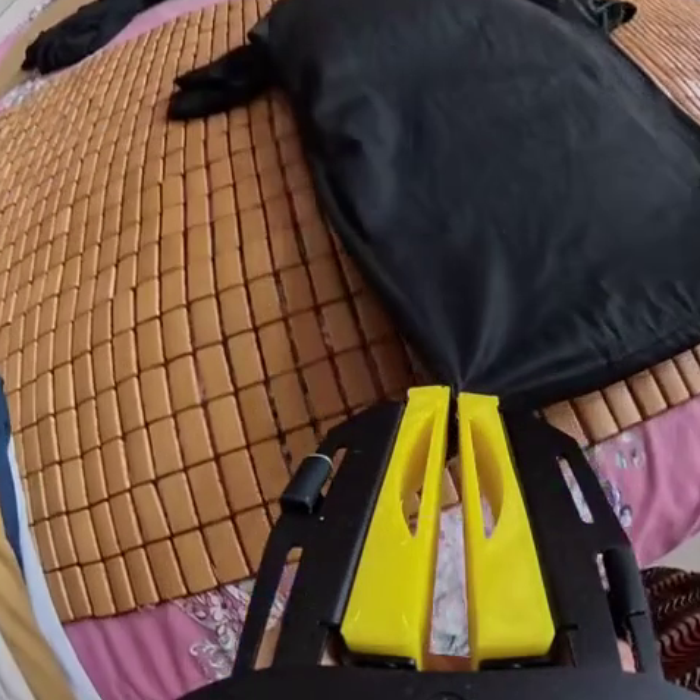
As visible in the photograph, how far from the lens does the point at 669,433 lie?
24.3cm

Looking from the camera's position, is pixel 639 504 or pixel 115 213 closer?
pixel 639 504

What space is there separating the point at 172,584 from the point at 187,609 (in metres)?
0.02

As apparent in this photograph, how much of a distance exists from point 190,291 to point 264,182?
0.414 ft

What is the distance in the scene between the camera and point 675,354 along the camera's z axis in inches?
9.86

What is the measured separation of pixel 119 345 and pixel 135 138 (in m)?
0.29

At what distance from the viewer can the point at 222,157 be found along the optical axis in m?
0.41

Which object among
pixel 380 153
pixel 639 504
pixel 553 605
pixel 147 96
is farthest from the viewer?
pixel 147 96

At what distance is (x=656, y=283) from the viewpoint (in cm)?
26.3

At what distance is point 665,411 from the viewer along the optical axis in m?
0.25

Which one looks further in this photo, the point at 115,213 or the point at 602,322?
the point at 115,213

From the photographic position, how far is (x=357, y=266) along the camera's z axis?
1.011 ft

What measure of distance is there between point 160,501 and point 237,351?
0.12 meters

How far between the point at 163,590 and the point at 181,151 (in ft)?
1.38

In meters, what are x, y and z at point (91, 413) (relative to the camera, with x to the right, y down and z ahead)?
(-0.222, 0.047, 0.322)

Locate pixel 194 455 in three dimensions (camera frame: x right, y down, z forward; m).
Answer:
(-0.116, 0.073, 0.292)

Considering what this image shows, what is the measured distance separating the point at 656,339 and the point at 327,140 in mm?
327

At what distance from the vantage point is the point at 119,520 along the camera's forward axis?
284 millimetres

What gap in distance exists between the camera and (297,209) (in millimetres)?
363

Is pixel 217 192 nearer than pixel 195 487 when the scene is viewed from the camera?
No

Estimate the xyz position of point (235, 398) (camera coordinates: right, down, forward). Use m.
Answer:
(-0.086, 0.034, 0.307)

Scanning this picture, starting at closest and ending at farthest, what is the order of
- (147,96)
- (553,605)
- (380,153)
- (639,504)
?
(553,605) → (639,504) → (380,153) → (147,96)

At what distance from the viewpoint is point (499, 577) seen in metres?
0.06
